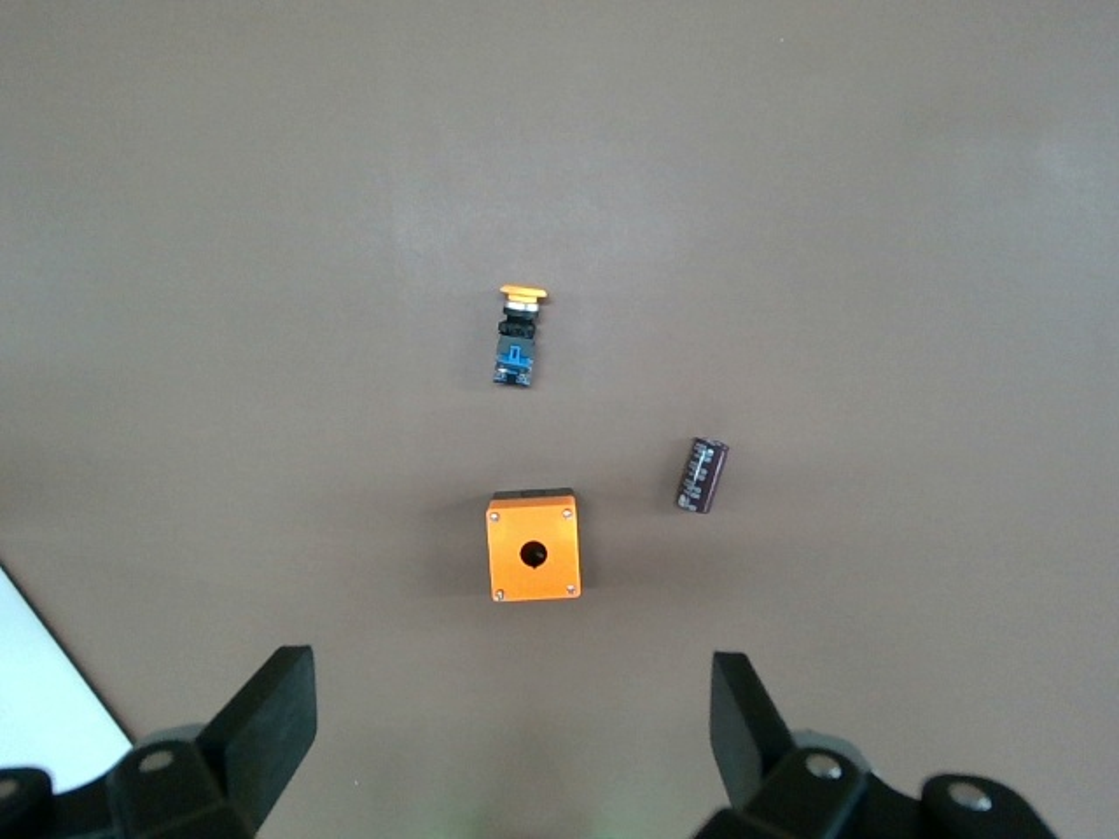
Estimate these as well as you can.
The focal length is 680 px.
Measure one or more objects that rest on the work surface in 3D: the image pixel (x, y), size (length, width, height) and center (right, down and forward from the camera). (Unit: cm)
orange square box: [532, 535], [8.4, 7.2, 6.2], [-2.1, 10.1, 57.7] cm
black cylindrical capacitor: [701, 474], [6.2, 2.8, 2.7], [12.2, 4.7, 58.8] cm

